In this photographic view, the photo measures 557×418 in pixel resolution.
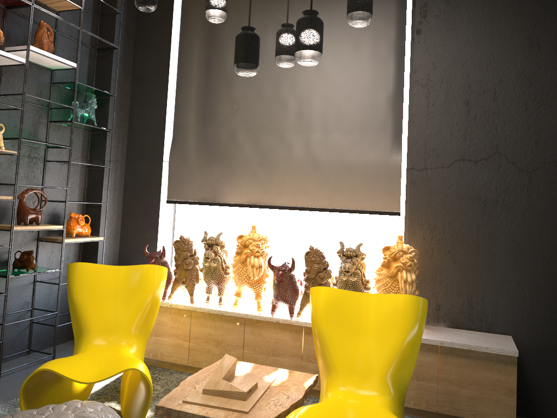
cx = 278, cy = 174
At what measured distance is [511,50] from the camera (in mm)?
3450

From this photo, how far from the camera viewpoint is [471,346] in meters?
2.99

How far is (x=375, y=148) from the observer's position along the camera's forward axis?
3943 mm

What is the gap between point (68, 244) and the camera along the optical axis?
435 centimetres

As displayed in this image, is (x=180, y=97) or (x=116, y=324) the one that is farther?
(x=180, y=97)

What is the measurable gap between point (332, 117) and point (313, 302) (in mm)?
1861

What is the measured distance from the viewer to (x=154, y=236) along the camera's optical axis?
15.1ft

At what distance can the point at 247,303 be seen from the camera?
390 cm

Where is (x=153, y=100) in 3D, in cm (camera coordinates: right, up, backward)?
(-124, 72, -474)

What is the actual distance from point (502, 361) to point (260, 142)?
2491mm

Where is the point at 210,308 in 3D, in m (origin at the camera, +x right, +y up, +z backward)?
(-0.51, -1.02, -3.65)

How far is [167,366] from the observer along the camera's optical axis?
379cm

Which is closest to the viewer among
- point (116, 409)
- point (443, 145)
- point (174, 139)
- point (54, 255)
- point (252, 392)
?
point (252, 392)

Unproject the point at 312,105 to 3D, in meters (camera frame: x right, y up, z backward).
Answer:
(0.29, 0.60, -4.17)

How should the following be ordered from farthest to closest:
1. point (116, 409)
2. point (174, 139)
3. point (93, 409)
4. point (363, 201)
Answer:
point (174, 139)
point (363, 201)
point (116, 409)
point (93, 409)

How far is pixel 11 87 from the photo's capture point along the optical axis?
12.3 ft

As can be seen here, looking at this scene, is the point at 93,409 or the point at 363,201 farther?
the point at 363,201

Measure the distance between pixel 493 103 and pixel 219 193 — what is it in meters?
2.39

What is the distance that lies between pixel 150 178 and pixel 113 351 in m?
2.02

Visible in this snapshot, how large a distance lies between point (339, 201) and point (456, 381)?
62.3 inches

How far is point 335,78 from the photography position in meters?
4.12

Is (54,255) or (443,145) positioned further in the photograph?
(54,255)

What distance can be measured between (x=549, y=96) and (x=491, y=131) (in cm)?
44
